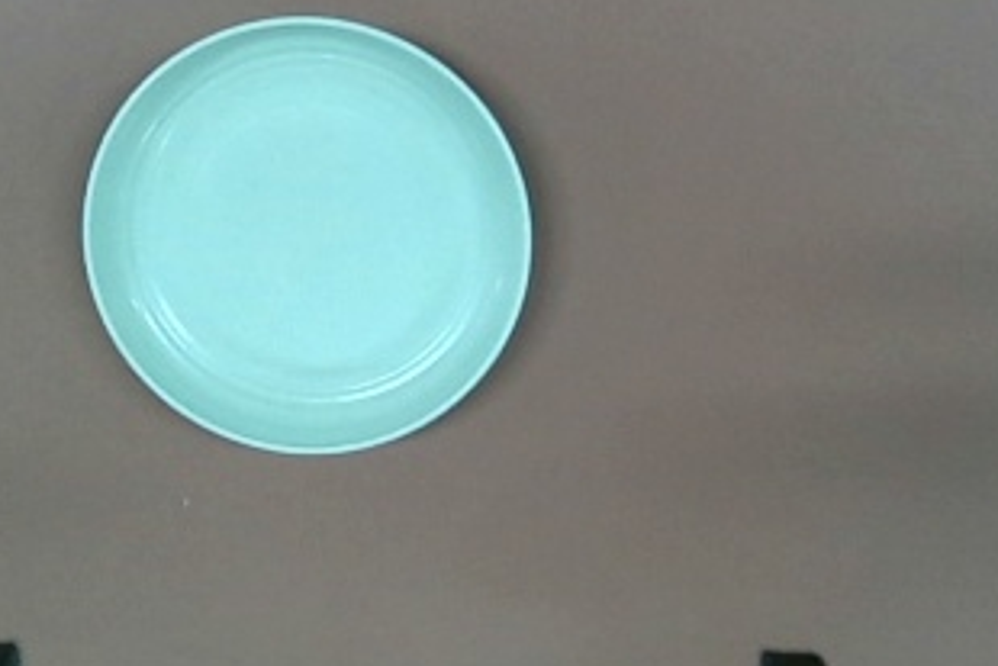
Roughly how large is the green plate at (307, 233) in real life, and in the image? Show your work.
True size ≈ 20.2 cm
Edges: (82, 236), (532, 236)
Size in pixels = 532 − 82 = 450 px
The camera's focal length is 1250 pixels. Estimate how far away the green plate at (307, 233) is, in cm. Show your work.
Depth = focal length × true size ÷ size in pixels = 1250 × 20.2 ÷ 450 = 56.1 cm
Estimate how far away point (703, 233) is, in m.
0.58
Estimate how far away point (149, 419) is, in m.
0.60
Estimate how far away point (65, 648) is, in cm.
62.6
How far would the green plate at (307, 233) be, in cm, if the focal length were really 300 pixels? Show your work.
Depth = focal length × true size ÷ size in pixels = 300 × 20.2 ÷ 450 = 13.5 cm
